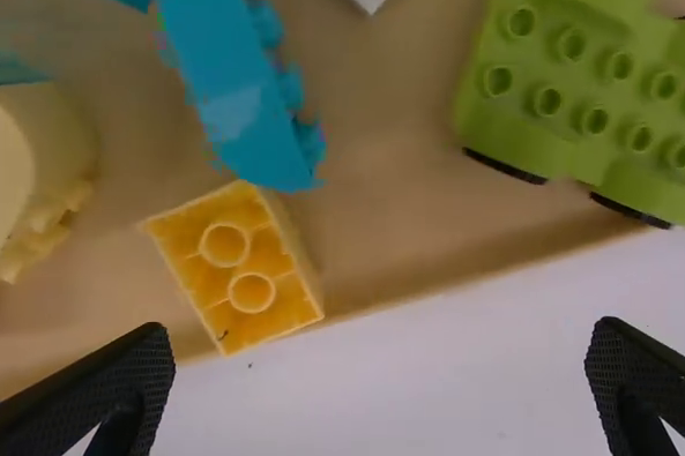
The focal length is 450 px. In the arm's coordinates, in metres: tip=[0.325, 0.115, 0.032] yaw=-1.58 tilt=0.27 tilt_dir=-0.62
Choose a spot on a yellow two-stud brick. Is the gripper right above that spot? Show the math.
Yellow two-stud brick: pixel (242, 264)
Where the gripper would land: (353, 244)
Gap right in the image ≈ -0.034 m
Gap up in the image ≈ 0.003 m
Image right, in the arm's axes = (cos(yaw), sin(yaw)) = (cos(-1.58), sin(-1.58)) = (-0.009, -1.000)
Image up, in the arm's axes = (-sin(yaw), cos(yaw)) = (1.000, -0.009)
Move = gap right · image right + gap up · image up = -0.034 · (-0.009, -1.000) + 0.003 · (1.000, -0.009) = (0.003, 0.034) m
New position = tip + move = (0.325, 0.115) + (0.003, 0.034) = (0.328, 0.149) m
Length of the move = √(0.003² + 0.034²) = 0.034 m
Lined up (within 0.02 m)? 0.034 ≥ 0.02, so no
